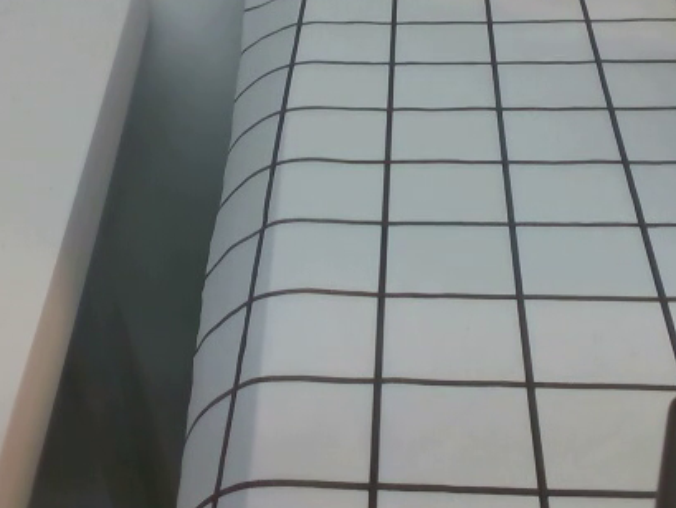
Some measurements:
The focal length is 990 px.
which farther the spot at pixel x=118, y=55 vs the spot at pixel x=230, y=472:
The spot at pixel x=118, y=55.
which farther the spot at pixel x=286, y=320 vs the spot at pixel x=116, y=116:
The spot at pixel x=116, y=116.
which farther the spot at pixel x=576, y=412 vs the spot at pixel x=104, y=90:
The spot at pixel x=104, y=90.
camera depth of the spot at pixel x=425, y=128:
16 inches.
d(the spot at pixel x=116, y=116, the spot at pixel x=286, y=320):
7 inches.
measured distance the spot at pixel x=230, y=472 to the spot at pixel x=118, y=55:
10 inches.
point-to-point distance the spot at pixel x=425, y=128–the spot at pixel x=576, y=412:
6 inches.
